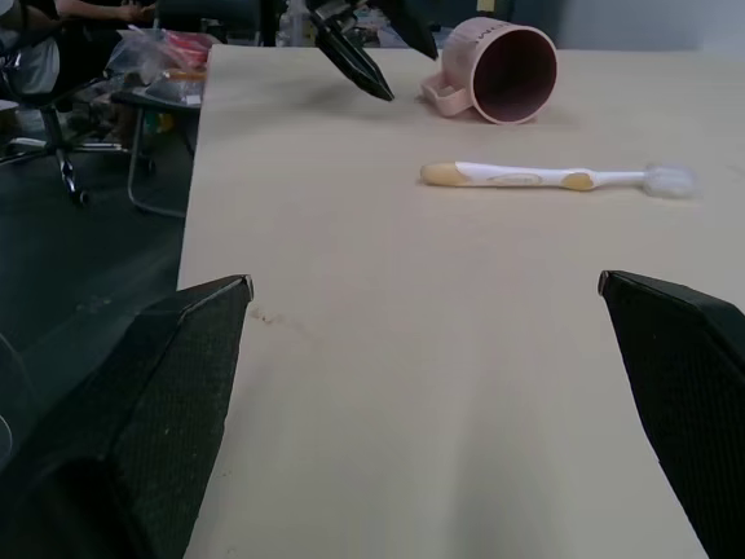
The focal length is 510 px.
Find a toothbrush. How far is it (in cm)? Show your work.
Location: (543, 177)
Edges: (420, 170), (694, 184)
Apparent size = sqrt((694 - 420)**2 + (184 - 170)**2) = 274 px
Real size ~ 18.0 cm
Distance = focal length * real size / apparent size = 510 * 18.0 / 274 = 33.5 cm
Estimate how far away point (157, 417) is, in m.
0.06
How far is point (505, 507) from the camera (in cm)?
14.7
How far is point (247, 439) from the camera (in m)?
0.16
